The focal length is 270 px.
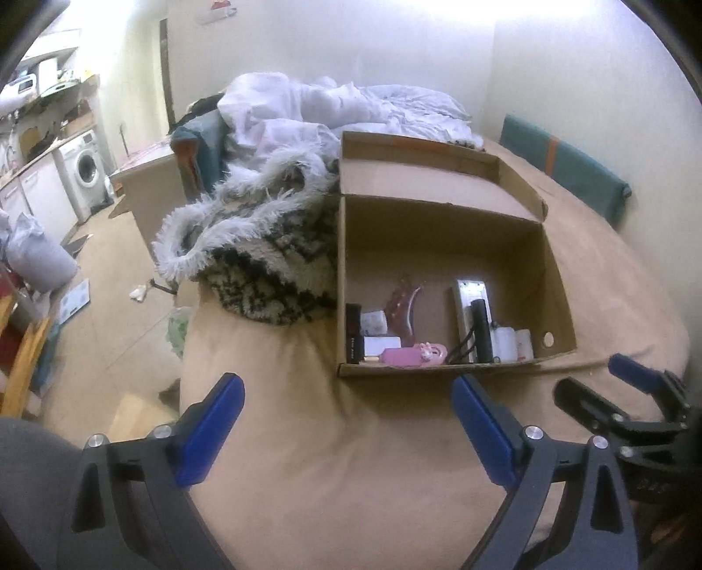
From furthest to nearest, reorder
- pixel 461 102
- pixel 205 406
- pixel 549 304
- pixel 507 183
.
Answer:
pixel 461 102 → pixel 507 183 → pixel 549 304 → pixel 205 406

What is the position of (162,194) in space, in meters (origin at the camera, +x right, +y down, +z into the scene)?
(-0.587, -0.329, 0.663)

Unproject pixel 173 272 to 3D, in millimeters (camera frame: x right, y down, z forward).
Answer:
(-252, -37, 331)

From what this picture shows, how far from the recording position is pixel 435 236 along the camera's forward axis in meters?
0.346

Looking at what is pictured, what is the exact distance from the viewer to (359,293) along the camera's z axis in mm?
352

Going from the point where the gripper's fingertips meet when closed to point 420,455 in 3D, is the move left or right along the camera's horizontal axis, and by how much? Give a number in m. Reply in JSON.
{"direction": "right", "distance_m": 0.074}

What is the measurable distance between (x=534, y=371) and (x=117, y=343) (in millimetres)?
1299

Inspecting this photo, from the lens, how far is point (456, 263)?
1.246 ft

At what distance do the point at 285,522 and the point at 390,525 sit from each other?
9.8cm

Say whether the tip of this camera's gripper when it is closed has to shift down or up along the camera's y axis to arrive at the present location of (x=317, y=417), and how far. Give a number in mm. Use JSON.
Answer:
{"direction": "down", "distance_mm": 91}

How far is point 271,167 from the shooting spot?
337 millimetres

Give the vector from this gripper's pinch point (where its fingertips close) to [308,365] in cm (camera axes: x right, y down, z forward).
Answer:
(-4.5, 4.3, 17.5)

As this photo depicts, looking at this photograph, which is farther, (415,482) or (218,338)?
(218,338)

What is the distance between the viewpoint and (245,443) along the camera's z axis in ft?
0.779

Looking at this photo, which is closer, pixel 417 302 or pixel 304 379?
pixel 304 379

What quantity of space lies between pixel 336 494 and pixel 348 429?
0.235 feet

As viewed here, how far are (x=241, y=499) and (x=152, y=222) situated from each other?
917mm

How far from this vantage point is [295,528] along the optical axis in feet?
0.594

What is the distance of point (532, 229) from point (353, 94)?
2.899 ft

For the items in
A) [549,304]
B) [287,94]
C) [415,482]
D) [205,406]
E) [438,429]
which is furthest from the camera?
[287,94]

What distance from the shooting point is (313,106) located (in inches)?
29.72

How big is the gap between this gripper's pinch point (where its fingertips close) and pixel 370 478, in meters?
0.169

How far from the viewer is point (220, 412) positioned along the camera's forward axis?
0.283 ft

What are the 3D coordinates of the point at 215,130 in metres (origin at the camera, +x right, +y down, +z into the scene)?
(-0.283, -0.358, 0.448)

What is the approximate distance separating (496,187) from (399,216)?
0.725 ft

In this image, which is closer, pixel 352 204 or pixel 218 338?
pixel 352 204

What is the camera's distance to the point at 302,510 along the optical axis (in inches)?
7.68
